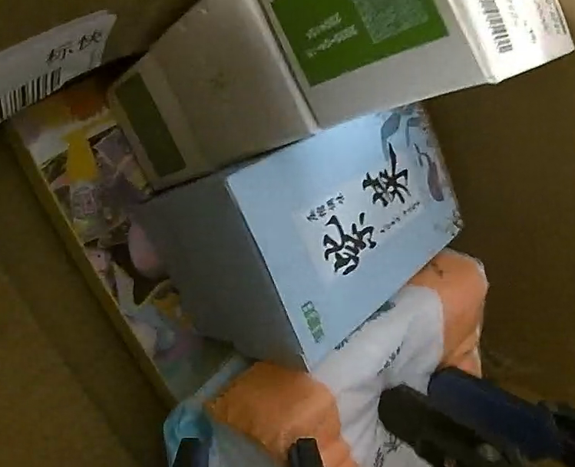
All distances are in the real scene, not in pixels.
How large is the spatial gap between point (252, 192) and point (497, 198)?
140mm

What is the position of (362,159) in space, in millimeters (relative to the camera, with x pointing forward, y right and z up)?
(168, 27, 27)

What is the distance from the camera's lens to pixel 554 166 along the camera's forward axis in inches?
7.57

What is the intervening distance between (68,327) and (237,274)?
7.8 cm

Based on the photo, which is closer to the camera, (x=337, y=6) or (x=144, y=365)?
(x=337, y=6)

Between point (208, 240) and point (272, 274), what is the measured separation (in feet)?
0.091

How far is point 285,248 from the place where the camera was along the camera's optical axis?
0.467 feet

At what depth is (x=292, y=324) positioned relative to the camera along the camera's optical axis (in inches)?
5.58

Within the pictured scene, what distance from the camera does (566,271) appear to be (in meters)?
0.209

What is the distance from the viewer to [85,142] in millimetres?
176

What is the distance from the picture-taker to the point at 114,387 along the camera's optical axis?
7.16 inches

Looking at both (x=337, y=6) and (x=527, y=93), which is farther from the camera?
(x=527, y=93)

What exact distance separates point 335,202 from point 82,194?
0.097m

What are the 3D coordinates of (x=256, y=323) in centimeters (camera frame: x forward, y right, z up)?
(15.5, -1.0, -3.0)

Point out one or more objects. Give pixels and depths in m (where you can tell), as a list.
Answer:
- light blue box (328, 237): 0.154 m
- colourful flat box (106, 229): 0.178 m
- orange-and-white tissue pack (305, 429)

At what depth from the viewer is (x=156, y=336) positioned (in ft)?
0.611

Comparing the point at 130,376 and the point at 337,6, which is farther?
the point at 130,376

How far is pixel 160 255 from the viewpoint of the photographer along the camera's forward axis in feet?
0.615
